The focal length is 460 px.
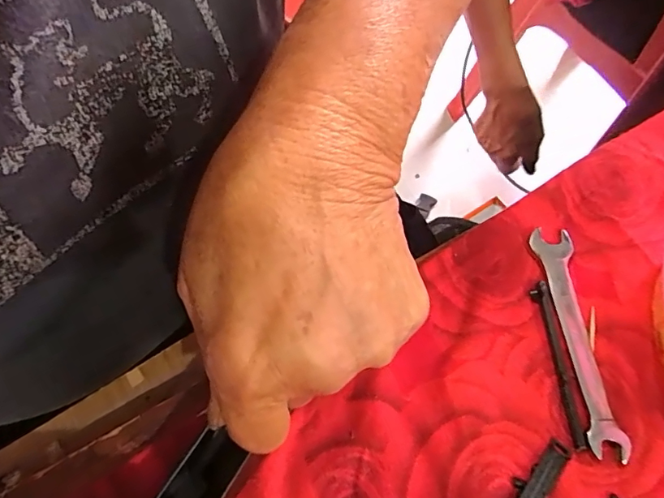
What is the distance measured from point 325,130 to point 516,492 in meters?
0.18

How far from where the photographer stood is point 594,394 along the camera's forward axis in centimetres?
22.6

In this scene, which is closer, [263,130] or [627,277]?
[263,130]

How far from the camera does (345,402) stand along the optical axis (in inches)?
8.88

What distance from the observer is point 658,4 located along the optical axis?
47.0cm

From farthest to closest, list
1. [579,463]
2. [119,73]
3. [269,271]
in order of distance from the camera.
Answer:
[579,463], [119,73], [269,271]

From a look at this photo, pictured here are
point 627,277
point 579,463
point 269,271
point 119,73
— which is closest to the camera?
point 269,271

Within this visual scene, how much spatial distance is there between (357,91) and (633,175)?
0.685 feet

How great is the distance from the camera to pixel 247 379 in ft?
0.45

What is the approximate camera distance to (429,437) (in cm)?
22.2

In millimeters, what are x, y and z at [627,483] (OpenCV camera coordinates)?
(135, 108, 212)

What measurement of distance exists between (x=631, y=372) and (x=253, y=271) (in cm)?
19.9

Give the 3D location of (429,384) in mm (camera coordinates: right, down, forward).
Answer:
(49, 67, 231)

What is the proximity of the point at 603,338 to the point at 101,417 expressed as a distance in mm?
265

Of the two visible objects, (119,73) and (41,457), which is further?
(41,457)

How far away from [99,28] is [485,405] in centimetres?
22.3

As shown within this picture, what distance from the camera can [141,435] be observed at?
0.23 meters

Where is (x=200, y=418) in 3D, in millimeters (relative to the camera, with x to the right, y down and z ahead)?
(-63, 82, 224)

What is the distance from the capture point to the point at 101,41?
15.2cm

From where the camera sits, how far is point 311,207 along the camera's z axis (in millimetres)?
142

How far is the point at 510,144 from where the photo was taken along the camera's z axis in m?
0.59

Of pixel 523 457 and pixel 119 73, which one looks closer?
pixel 119 73

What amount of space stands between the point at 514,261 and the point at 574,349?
53 millimetres
